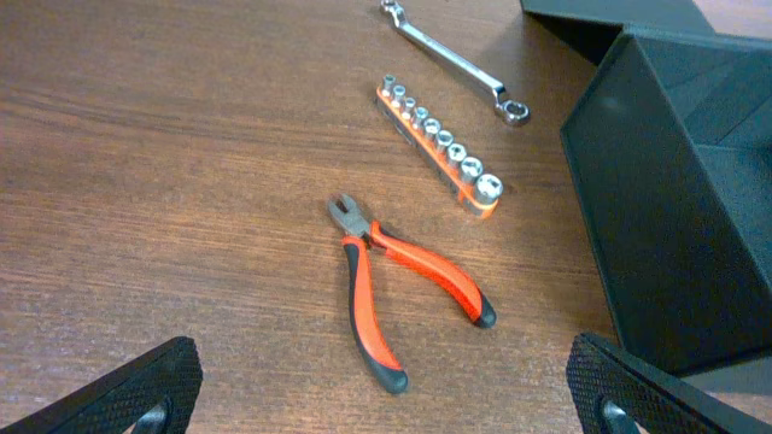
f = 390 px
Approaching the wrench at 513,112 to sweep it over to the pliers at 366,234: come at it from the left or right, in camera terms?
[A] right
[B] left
[A] right
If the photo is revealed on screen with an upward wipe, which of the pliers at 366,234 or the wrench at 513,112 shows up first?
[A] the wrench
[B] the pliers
[B] the pliers
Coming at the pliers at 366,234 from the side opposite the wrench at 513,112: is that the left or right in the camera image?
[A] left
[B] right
[A] left
